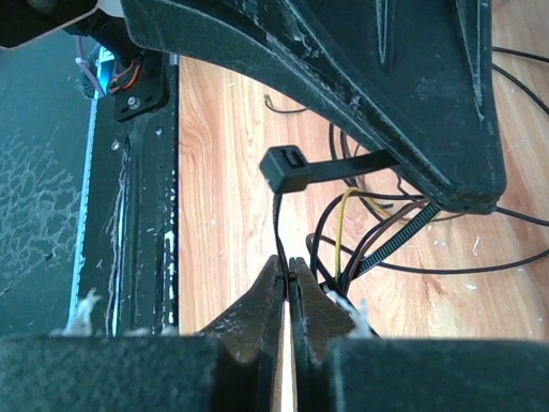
If I'm looking through this camera, how far away is pixel (516,155)? Report lengths in metres. Answer: The depth is 0.264 m.
If I'm looking through this camera, how far away is pixel (514,137)? Report lengths in metres. Answer: The depth is 0.268 m.
If I'm looking through this camera, how far away is pixel (139,130)? Report lengths in metres. Answer: The depth is 0.456 m.
If I'm looking through this camera, how far away is pixel (362,76)? Report lengths in metres. Answer: The depth is 0.089 m.
If I'm looking through this camera, how far away is pixel (337,27)? Report lengths in metres. Answer: The depth is 0.092 m.
If I'm looking through this camera, how far away is pixel (65,255)? Report lengths in metres. Answer: The depth is 0.447 m.
